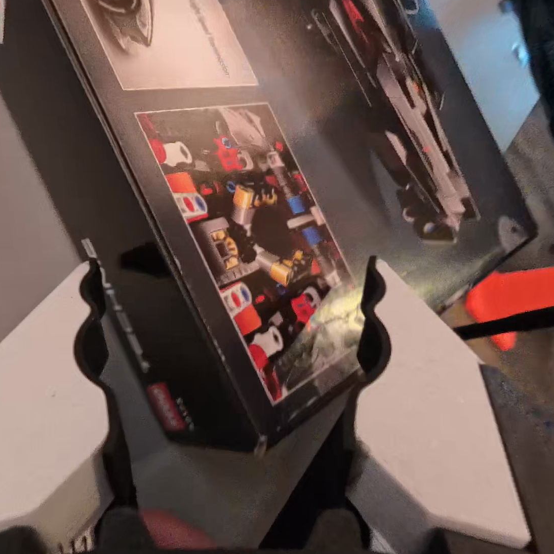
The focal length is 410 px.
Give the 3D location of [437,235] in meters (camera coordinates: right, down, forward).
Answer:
(0.076, -0.018, 0.211)

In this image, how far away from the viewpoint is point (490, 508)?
6.3cm

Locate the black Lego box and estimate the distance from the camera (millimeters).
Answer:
(246, 129), 154 millimeters

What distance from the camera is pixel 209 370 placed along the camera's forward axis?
122mm

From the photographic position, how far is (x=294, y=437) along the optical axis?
207mm

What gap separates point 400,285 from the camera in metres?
0.118

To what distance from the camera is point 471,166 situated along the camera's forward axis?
0.258 m

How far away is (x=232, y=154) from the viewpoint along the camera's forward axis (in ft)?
0.476

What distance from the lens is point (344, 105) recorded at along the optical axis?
19.7 cm

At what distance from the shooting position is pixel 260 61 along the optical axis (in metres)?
0.169
